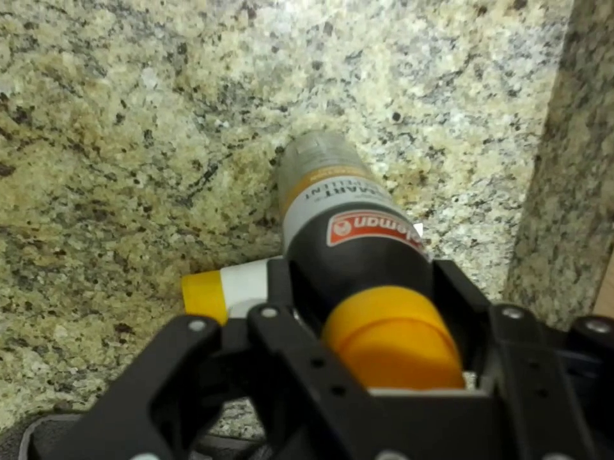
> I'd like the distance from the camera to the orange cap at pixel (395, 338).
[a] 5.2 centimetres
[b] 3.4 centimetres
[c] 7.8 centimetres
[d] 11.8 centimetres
[d] 11.8 centimetres
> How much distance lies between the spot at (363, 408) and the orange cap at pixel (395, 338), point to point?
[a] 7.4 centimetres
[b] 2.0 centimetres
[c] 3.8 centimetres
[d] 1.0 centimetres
[c] 3.8 centimetres
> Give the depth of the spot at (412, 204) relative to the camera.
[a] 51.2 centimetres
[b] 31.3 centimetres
[b] 31.3 centimetres
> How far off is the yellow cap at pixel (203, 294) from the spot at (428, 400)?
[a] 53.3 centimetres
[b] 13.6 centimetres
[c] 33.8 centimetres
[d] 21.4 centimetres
[d] 21.4 centimetres
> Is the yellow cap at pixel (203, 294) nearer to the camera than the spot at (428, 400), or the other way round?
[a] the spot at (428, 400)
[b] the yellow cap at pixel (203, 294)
[a] the spot at (428, 400)
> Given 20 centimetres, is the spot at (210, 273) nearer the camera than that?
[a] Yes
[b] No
[b] No
